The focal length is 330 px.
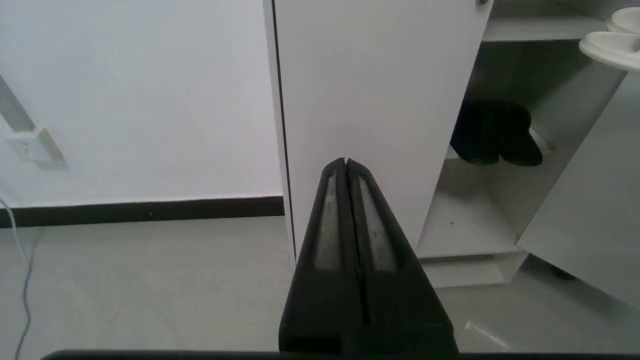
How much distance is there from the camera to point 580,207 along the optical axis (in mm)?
517

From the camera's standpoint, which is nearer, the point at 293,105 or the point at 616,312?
the point at 293,105

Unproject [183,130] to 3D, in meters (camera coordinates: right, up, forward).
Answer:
(-0.286, 0.115, 0.697)

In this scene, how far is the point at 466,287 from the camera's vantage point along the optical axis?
0.732 m

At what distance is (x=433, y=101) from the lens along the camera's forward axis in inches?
15.78

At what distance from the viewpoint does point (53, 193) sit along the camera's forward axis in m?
0.789

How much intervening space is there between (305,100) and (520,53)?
49.7 cm

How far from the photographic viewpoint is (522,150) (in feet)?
1.740

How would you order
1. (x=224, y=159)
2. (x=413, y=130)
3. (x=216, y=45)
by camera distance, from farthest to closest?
(x=224, y=159), (x=216, y=45), (x=413, y=130)

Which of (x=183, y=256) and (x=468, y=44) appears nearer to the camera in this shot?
(x=468, y=44)

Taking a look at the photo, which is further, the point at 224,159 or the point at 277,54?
the point at 224,159

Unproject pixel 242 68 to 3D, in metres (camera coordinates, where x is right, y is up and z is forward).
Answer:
(-0.141, 0.217, 0.614)

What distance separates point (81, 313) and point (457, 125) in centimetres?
84.5

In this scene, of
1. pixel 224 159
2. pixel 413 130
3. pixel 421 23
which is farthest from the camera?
pixel 224 159

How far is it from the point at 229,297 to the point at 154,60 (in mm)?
497

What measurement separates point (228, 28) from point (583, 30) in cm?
52.3

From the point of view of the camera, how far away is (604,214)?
0.499m

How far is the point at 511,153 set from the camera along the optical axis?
1.728 ft

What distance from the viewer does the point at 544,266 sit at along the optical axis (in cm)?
77.4

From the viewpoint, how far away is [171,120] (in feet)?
2.229

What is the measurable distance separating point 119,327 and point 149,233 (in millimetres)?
239

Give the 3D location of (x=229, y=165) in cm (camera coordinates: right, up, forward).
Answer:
(-20.6, 4.4, 76.6)

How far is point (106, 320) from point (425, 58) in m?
0.766
